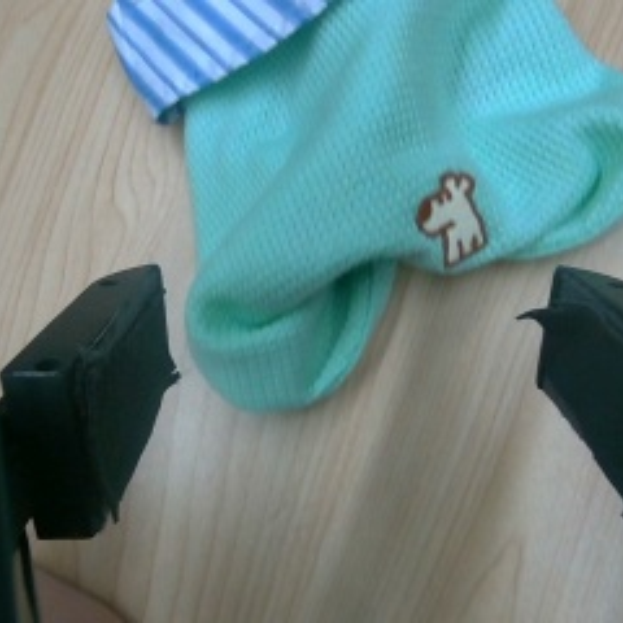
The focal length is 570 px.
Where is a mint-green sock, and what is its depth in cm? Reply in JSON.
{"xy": [388, 170], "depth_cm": 14.4}
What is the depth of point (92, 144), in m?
0.205
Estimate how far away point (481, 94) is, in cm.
16.7
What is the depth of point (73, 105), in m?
0.210
